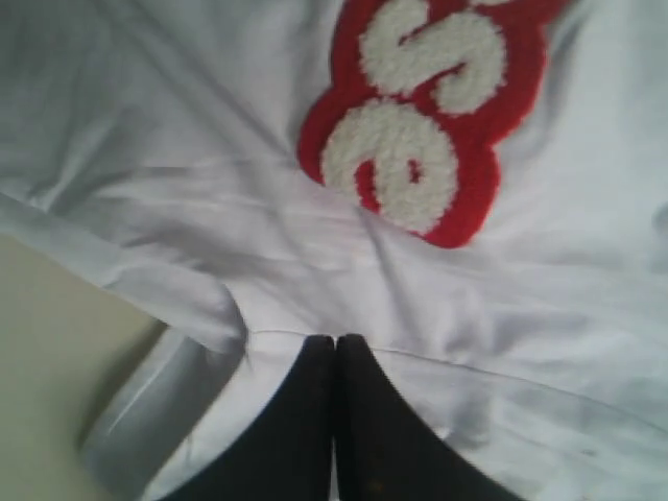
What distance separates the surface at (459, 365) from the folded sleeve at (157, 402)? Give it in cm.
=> around 11.5 cm
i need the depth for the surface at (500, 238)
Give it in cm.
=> around 18.5 cm
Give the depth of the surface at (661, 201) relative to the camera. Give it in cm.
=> around 18.3 cm
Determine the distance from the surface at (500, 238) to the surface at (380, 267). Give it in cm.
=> around 4.4 cm
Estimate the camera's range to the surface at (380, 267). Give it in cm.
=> around 19.1 cm
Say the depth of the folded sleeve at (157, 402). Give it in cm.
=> around 19.9 cm
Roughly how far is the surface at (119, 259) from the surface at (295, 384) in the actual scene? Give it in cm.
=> around 13.2 cm
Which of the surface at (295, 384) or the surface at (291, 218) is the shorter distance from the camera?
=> the surface at (295, 384)
